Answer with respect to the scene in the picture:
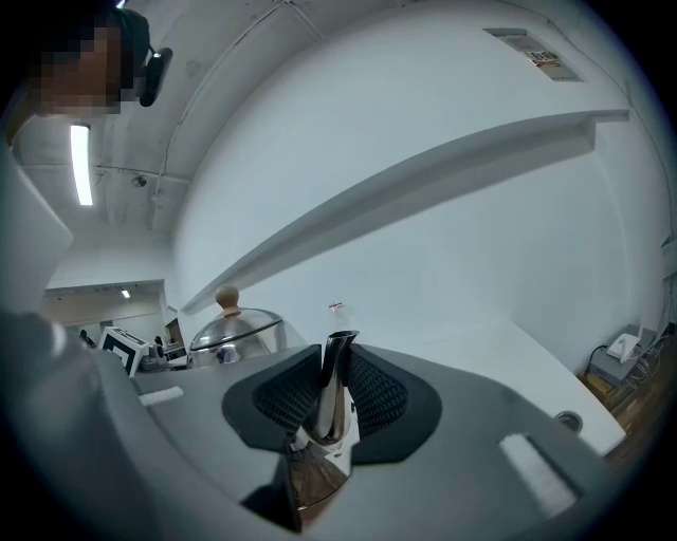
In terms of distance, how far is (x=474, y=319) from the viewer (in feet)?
1.719

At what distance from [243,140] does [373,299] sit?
1.509m

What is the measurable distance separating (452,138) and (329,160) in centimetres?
49.2

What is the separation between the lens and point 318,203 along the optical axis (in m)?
0.651

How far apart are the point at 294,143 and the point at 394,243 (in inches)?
29.09

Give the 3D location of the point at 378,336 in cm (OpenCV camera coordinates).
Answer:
(18.7, 32.8, 72.4)

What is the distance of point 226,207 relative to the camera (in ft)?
3.424

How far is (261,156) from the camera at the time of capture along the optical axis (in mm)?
839

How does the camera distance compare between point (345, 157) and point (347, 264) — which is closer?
point (345, 157)

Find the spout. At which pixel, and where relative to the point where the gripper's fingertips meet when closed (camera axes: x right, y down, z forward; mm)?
(340,355), offset (8, 5, -8)

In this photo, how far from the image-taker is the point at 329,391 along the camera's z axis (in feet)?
0.315

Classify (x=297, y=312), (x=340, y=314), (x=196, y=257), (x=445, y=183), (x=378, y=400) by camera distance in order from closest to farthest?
(x=378, y=400) < (x=445, y=183) < (x=340, y=314) < (x=297, y=312) < (x=196, y=257)

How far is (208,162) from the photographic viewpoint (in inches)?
51.93

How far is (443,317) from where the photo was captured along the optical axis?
58.6cm

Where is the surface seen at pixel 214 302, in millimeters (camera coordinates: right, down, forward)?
(-1450, 397, 1558)

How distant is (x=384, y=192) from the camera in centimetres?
65.7

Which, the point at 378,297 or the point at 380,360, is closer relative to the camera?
the point at 380,360

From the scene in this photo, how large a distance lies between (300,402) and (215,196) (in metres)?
1.719
